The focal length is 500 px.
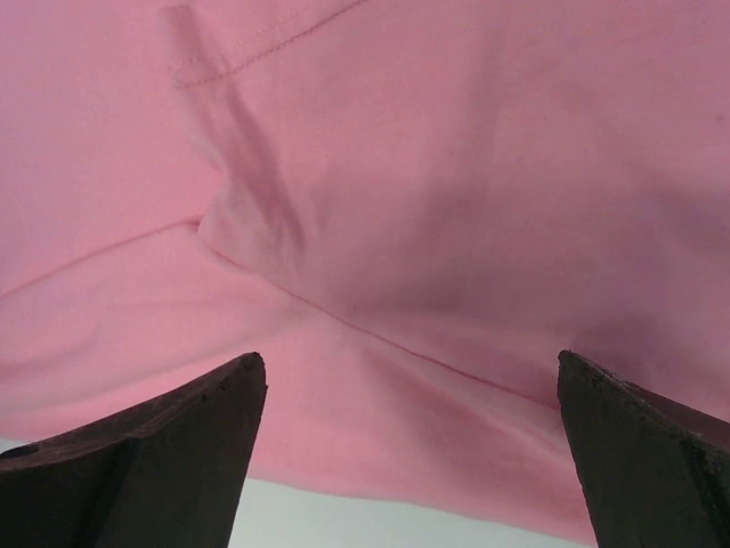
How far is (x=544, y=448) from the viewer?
6.56 inches

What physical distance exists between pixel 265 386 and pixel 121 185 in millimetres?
108

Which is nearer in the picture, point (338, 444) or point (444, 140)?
point (444, 140)

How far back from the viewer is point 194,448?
0.102m

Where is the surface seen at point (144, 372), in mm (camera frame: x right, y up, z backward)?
(-100, -45, -237)

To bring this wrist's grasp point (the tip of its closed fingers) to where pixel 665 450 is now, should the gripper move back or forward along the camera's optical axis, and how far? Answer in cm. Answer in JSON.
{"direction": "back", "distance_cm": 6.9}

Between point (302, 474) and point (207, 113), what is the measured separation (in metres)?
0.151

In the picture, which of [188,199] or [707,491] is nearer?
[707,491]

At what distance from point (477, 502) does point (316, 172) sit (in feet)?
0.449

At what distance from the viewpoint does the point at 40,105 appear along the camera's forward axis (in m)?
0.207

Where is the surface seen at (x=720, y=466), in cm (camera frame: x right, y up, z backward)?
(5.0, -2.7, -6.3)

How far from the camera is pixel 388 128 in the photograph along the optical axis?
0.500 feet

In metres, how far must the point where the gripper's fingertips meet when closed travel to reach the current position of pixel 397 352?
0.031

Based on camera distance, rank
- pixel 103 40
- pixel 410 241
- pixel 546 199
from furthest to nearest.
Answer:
1. pixel 103 40
2. pixel 410 241
3. pixel 546 199

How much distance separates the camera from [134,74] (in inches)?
7.23

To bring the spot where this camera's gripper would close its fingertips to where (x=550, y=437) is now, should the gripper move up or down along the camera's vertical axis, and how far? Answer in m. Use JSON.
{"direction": "down", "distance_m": 0.028}

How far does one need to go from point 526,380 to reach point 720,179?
3.26 inches

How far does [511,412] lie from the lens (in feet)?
0.548

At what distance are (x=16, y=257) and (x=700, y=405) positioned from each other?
0.941ft

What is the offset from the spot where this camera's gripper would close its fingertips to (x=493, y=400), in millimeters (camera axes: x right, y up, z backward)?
(31, -16, -21)

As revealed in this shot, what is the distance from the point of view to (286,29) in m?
0.155

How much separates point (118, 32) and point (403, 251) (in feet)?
0.410

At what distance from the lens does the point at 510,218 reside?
0.479ft

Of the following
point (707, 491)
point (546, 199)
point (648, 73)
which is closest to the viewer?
point (707, 491)

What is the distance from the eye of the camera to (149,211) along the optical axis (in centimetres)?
20.2

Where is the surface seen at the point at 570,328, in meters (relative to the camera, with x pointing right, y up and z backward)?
(0.065, -0.017, -0.149)

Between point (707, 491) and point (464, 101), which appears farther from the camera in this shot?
point (464, 101)
